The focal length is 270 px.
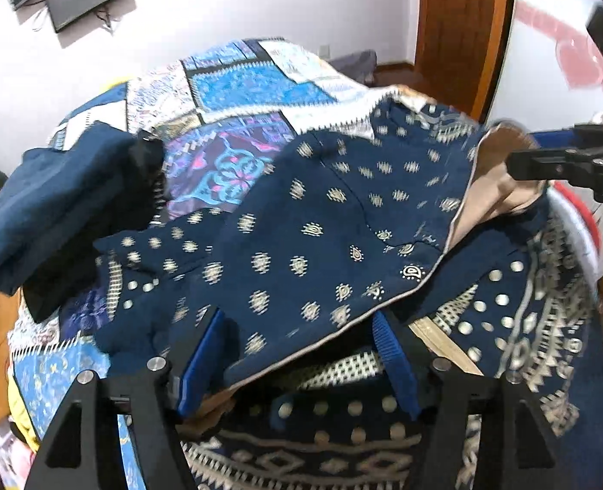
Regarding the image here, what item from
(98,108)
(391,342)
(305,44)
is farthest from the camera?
(305,44)

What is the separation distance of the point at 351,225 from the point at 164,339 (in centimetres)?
16.5

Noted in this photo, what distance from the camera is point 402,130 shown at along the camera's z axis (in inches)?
9.15

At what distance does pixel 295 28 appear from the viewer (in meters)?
1.169

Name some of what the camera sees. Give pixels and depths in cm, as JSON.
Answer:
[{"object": "navy patterned garment", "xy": [308, 242], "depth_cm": 15.4}]

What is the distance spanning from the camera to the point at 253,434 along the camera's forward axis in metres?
0.128

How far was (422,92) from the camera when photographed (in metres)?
1.510

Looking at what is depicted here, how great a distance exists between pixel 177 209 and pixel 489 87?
127.5cm

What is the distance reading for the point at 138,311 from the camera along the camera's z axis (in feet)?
0.637

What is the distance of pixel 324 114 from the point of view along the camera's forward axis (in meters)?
0.401

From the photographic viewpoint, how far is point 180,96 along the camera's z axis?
47.6 cm

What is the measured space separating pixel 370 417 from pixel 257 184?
5.96 inches

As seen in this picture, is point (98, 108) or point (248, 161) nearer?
point (248, 161)

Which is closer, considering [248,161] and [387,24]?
[248,161]

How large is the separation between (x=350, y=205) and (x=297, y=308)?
0.074 metres

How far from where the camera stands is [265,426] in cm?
12.9

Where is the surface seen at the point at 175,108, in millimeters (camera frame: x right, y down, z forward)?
(-268, -290, 464)

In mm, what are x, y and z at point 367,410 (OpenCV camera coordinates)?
(35, 87, 118)
